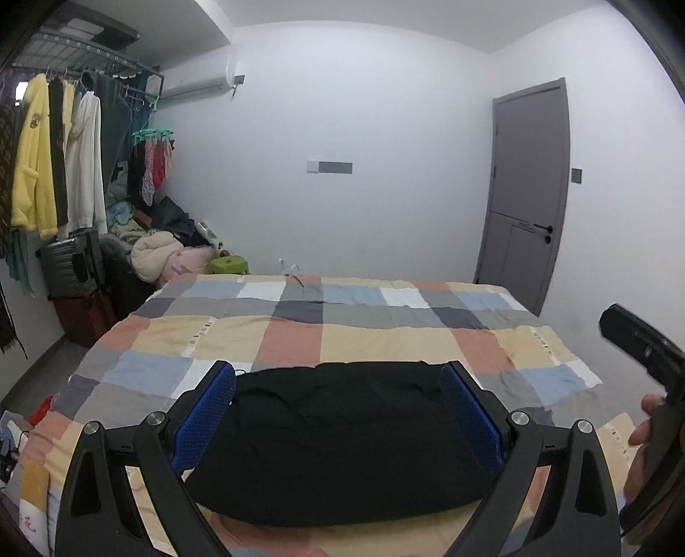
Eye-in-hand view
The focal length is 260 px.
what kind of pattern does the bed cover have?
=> it has a patchwork of big checks in yellow, blue, grey, white and orange-pink.
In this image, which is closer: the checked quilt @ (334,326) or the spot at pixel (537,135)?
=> The checked quilt @ (334,326) is the nearer one.
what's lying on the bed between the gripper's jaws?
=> a piece of black fabric
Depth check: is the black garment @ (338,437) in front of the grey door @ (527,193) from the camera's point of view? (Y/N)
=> Y
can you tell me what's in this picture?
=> a gripper reaches over a bed with black cloth on a checked cover, in a white-walled room with a grey door on the right and clothes hanging on a rack on the left.
